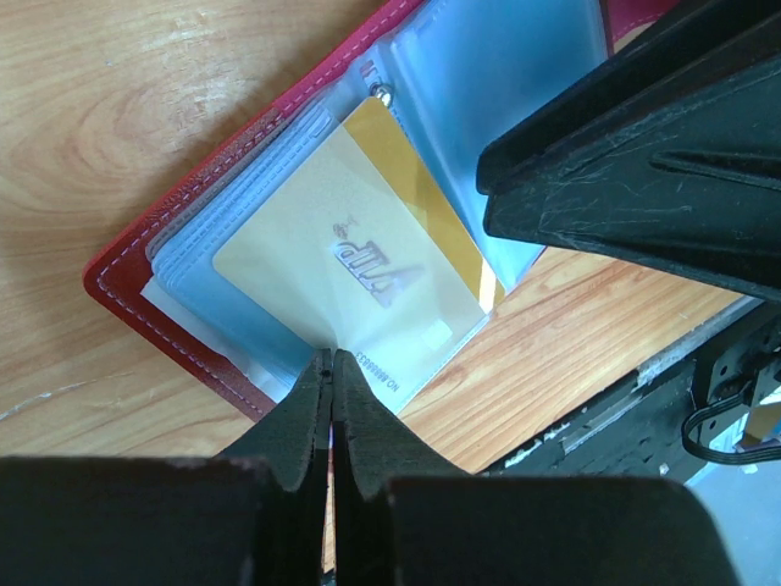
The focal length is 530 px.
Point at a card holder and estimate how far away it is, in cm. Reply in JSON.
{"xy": [421, 51], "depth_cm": 12.7}
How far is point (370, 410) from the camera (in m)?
0.097
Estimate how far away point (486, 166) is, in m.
0.137
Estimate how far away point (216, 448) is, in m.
0.154
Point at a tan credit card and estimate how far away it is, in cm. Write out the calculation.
Position in the image: (356, 259)
Edge pixels: (302, 337), (441, 194)
Apparent size = √((441 − 302)² + (337 − 194)²) = 199 px
Actual size ≈ 5.4 cm
Distance = focal length × actual size / apparent size = 530 × 5.4 / 199 = 14.4 cm
